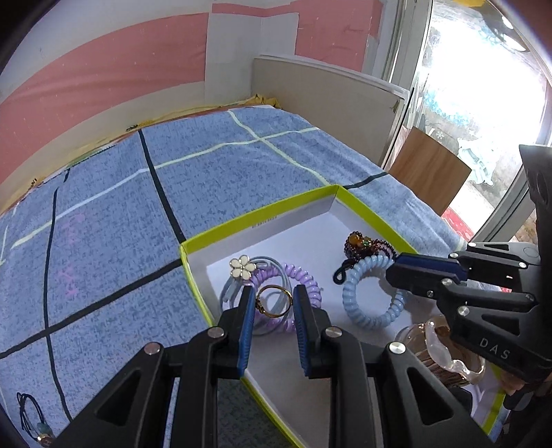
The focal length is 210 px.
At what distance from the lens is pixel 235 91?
3.583ft

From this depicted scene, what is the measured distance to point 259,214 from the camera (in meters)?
0.154

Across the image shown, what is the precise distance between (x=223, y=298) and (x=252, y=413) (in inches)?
3.08

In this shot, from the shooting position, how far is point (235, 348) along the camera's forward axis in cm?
7.2

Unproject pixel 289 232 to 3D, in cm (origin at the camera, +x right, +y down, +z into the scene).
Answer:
(1.4, -0.3, 18.0)

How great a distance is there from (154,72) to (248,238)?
121.6 centimetres

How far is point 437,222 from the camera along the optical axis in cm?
22.3

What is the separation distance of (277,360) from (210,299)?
2.33 inches

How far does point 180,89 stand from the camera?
2.959 ft

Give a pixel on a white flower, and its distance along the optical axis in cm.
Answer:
(242,267), 13.4 cm

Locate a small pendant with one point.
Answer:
(41,429)

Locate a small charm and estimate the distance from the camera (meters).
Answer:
(274, 301), 0.136 meters

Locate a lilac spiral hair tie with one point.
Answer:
(298,276)

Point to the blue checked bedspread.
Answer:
(103, 241)

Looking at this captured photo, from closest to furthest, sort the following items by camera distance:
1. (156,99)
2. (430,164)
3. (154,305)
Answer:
(154,305) → (430,164) → (156,99)

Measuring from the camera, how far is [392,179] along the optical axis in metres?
0.270

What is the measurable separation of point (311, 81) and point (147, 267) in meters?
0.966

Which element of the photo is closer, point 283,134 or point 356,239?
point 356,239

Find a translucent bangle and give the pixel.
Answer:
(445,348)

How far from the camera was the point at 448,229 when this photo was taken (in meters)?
0.214

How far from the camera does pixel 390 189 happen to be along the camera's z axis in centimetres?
25.0

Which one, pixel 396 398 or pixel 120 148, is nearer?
pixel 396 398

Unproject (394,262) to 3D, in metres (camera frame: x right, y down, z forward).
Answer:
(0.087, 0.018, 0.132)
